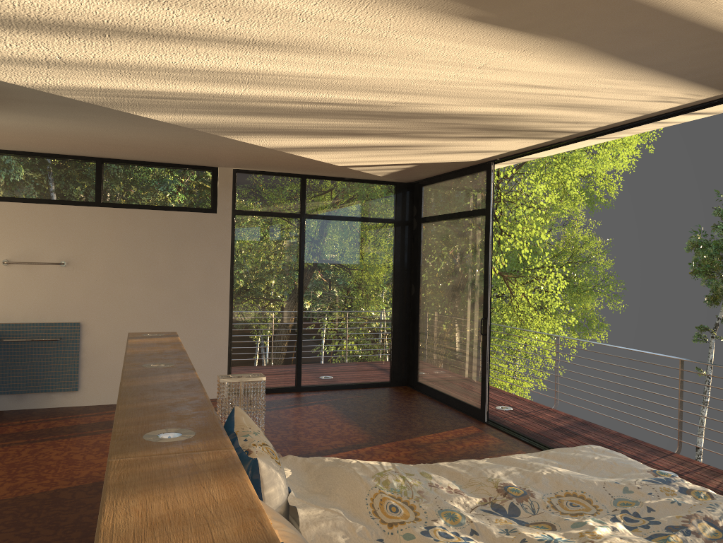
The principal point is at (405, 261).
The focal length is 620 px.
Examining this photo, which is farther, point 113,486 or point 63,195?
point 63,195

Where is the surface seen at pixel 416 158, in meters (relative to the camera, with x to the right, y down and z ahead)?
(0.09, -0.82, 4.96)

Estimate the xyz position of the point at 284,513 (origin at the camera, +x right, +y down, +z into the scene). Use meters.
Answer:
(-0.40, 0.82, 2.04)

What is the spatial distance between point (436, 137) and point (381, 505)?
2369 mm

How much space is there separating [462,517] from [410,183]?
5.84 m

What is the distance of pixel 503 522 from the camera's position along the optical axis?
7.28 feet

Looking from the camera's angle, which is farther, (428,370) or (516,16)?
(428,370)

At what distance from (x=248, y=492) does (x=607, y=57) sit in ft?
6.10

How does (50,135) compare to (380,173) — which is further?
(380,173)

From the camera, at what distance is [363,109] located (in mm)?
2693

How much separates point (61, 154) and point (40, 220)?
69cm

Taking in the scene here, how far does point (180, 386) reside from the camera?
8.14 ft

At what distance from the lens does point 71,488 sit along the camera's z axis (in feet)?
13.1

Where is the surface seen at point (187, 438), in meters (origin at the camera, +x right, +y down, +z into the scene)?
(-0.61, 0.50, 1.76)

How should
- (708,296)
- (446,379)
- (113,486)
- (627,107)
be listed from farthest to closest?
1. (708,296)
2. (446,379)
3. (627,107)
4. (113,486)

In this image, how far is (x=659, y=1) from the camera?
167cm

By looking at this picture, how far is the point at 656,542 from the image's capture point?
2.06 meters

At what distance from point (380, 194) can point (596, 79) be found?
5.02 m

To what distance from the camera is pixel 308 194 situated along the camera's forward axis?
23.5ft

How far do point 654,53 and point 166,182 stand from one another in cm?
548

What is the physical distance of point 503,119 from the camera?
3418 millimetres

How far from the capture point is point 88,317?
620 cm

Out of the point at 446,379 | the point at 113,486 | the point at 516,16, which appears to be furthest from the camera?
the point at 446,379
